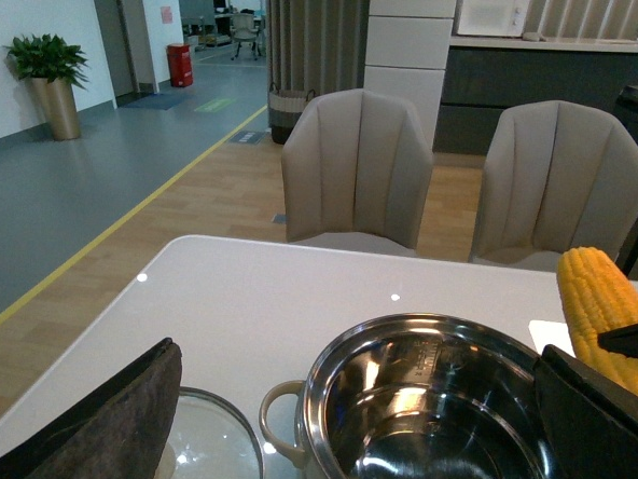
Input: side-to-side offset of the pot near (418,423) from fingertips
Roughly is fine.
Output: Right 0.10 metres.
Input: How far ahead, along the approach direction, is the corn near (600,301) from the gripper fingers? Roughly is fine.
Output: Around 0.13 metres.
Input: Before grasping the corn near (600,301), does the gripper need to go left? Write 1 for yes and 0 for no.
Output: 0
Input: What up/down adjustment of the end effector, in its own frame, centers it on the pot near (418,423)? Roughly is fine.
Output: Down 0.29 metres.
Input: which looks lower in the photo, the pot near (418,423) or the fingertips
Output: The pot near (418,423).
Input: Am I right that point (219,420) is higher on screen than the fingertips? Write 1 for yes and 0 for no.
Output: 0.
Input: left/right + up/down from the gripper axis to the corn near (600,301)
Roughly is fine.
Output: Right 0.16 metres and down 0.08 metres.
